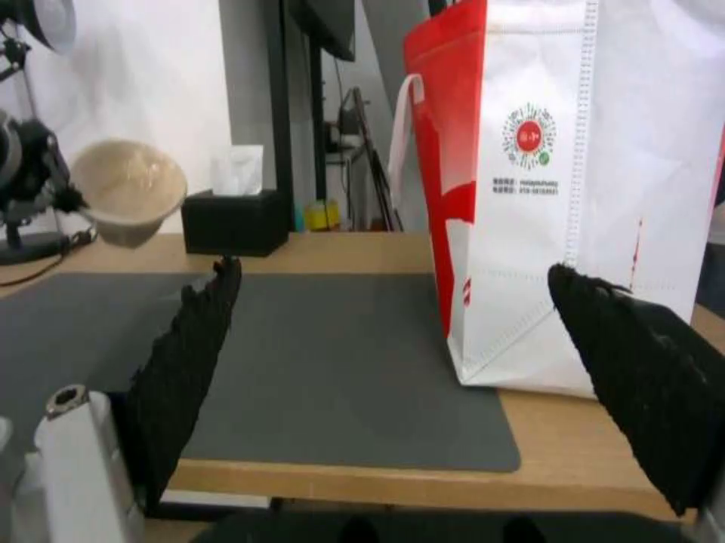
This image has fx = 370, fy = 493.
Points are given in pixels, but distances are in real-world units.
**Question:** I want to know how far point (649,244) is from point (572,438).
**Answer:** 6.0 in

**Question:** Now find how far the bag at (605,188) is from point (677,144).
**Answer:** 2.3 in

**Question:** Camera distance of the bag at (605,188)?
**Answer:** 13.0 in

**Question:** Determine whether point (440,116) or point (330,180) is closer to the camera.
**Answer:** point (440,116)

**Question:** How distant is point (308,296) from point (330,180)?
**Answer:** 58.5 in

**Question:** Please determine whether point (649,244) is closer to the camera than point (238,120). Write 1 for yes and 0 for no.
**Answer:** 1

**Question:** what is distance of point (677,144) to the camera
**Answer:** 12.3 in

